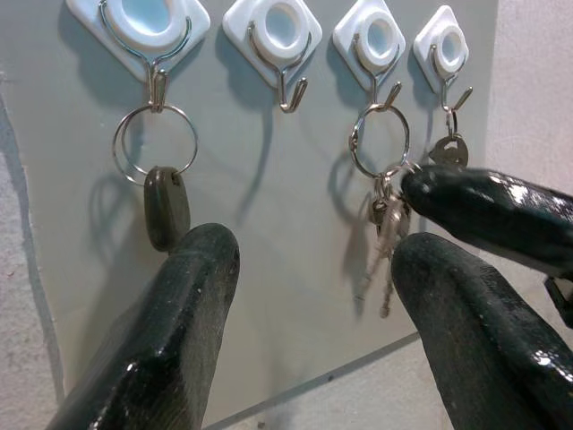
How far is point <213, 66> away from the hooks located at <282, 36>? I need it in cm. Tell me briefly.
It's about 3.6 cm.

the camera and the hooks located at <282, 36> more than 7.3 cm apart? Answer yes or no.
Yes

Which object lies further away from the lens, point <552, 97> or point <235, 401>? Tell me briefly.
Point <552, 97> is farther.

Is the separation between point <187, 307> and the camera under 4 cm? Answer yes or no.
No

